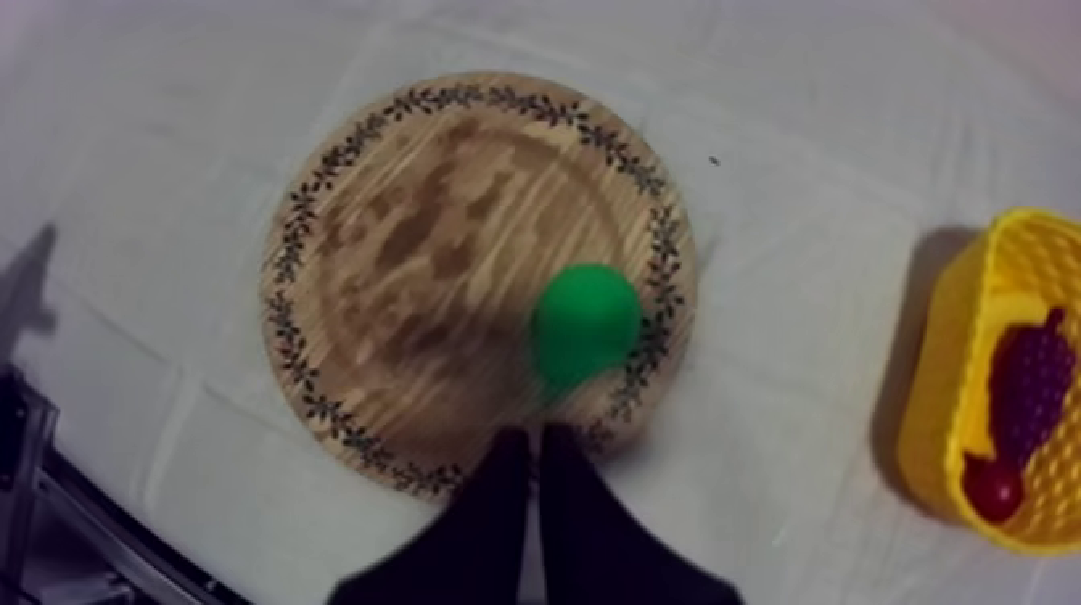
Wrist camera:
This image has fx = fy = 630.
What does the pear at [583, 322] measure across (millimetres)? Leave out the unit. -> 72
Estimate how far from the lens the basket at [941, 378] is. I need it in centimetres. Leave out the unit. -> 32.8
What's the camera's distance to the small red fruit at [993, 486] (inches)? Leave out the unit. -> 13.8
